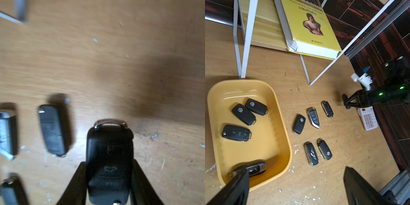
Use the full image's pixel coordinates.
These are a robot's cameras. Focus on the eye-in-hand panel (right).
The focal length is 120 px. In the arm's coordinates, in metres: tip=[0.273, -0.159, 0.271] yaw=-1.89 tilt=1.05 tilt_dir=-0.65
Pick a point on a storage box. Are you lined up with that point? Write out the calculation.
Storage box: at (264, 134)
Spot straight below the gripper: (243, 175)
Error right in the picture: about 0.041 m
Error up in the picture: about 0.100 m
Picture right, in the arm's axes = (cos(yaw), sin(yaw)) = (cos(-1.89), sin(-1.89)) = (-0.314, -0.949)
Picture up, in the arm's axes = (-sin(yaw), cos(yaw)) = (0.949, -0.314)
Move = error right * picture right + error up * picture up = 0.041 * (-0.314, -0.949) + 0.100 * (0.949, -0.314) = (0.082, -0.070) m
Target = tip + move = (0.273, -0.159) + (0.082, -0.070) = (0.355, -0.229) m
Distance to move = sqrt(0.082^2 + (-0.070)^2) = 0.108 m
Lined up (within 0.02 m)? 0.108 >= 0.02, so no
